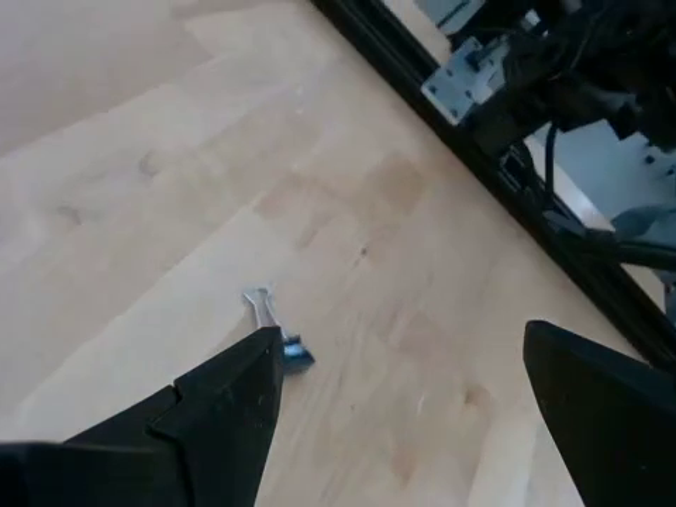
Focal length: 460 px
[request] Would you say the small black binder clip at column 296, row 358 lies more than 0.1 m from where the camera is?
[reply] Yep.
